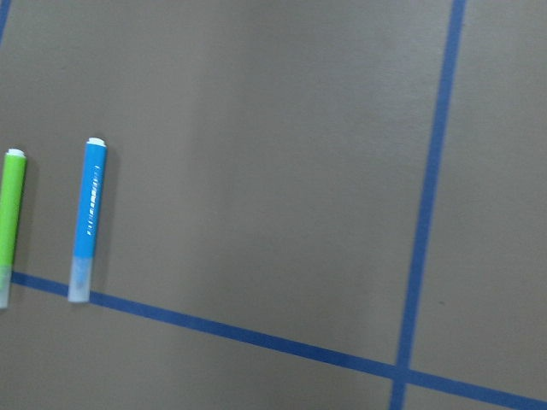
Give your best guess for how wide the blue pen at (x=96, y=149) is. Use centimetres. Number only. 1.8
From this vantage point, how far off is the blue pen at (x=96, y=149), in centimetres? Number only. 34.3
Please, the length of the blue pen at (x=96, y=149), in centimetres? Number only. 14.2
